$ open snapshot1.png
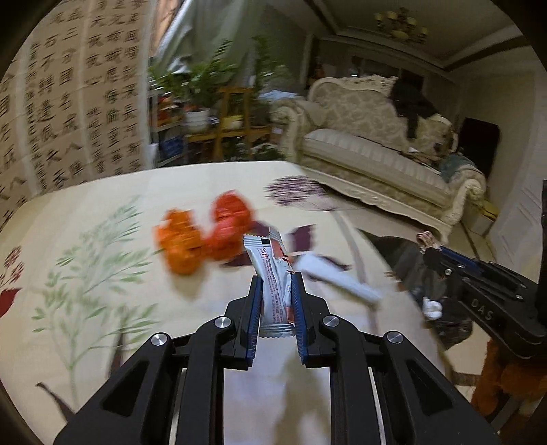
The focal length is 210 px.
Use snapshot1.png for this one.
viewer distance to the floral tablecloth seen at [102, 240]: 0.7 feet
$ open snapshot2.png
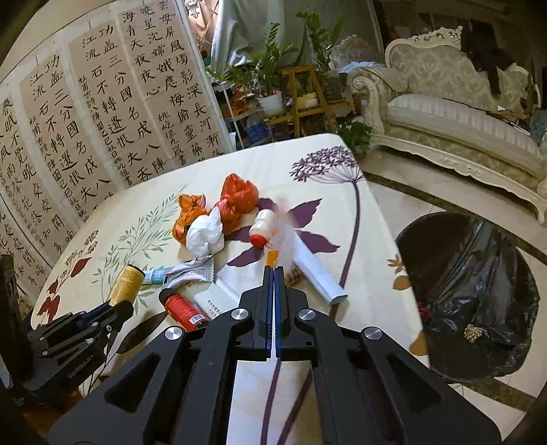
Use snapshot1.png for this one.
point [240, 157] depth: 4.5 feet
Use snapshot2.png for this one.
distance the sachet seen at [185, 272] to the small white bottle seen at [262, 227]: 0.3 feet
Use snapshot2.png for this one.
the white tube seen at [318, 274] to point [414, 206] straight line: 3.7 feet
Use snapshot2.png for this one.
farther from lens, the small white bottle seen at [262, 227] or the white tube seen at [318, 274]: the small white bottle
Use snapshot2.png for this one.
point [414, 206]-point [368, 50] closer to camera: point [414, 206]
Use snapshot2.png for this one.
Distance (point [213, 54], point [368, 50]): 10.3 feet
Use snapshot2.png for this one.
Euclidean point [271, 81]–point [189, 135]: 2.0 feet
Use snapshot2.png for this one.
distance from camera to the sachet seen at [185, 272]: 0.7 feet
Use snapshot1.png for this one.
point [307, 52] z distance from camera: 11.2 feet
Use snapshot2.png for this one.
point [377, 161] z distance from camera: 4.6 feet
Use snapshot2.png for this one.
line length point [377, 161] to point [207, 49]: 5.0 feet
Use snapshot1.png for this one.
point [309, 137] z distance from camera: 4.8 feet
